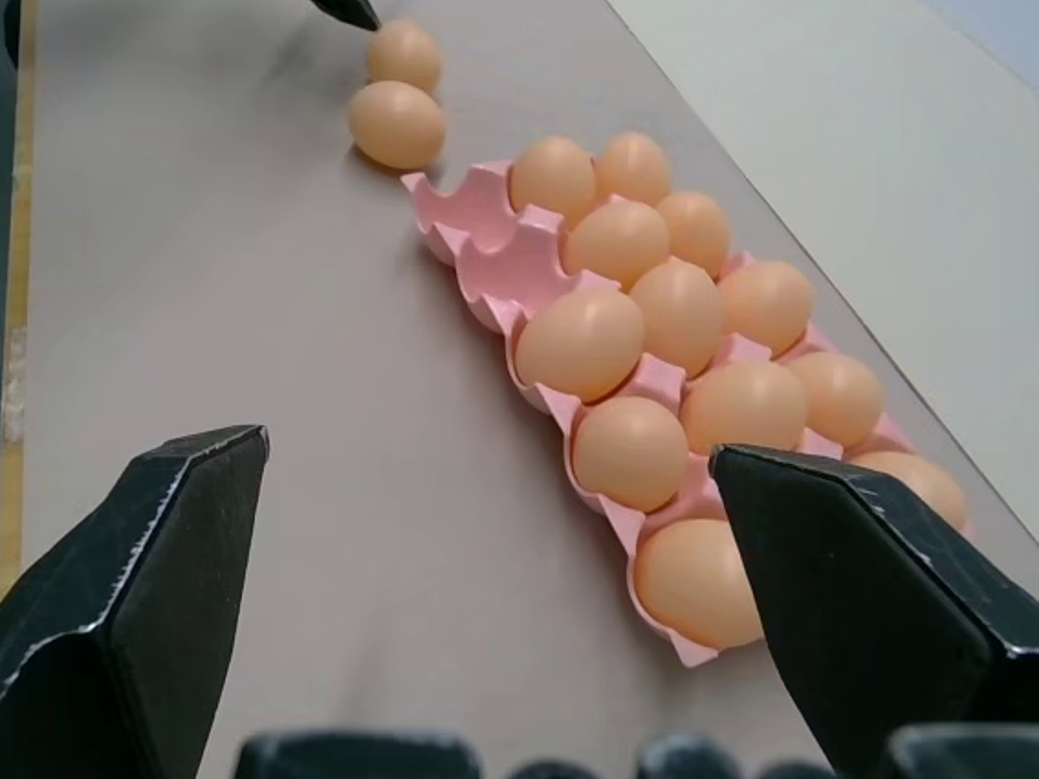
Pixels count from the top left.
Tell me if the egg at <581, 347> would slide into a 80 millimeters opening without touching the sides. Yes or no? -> yes
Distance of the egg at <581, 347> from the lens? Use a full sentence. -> The distance from the camera to the egg at <581, 347> is 250 millimeters.
